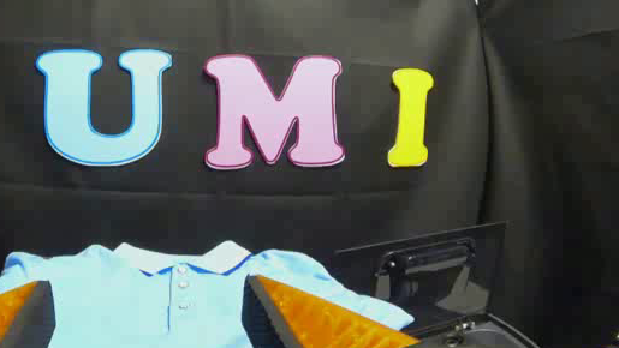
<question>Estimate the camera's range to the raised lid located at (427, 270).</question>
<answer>It's 549 mm away.</answer>
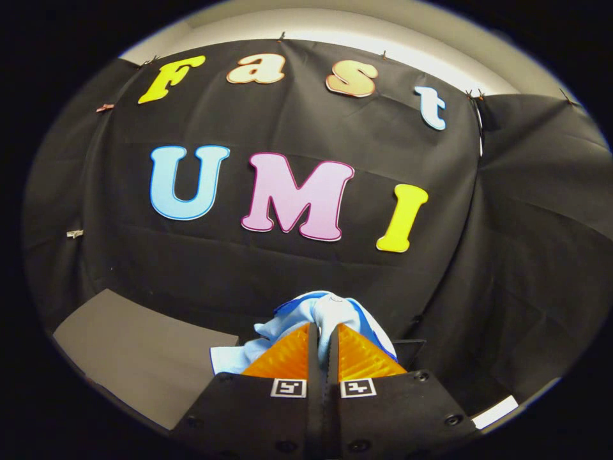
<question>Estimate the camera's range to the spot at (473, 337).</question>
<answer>It's 550 mm away.</answer>
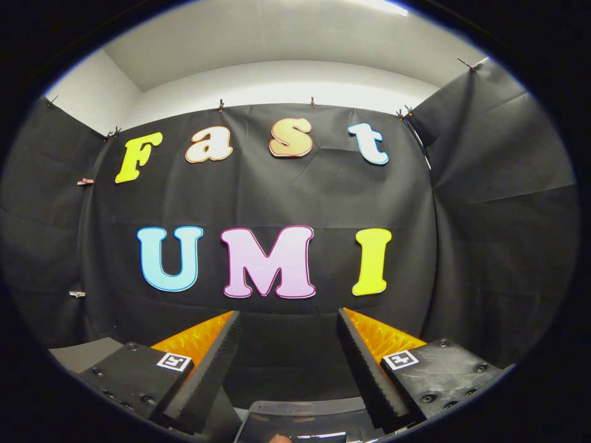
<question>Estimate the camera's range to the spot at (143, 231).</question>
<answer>It's 742 mm away.</answer>
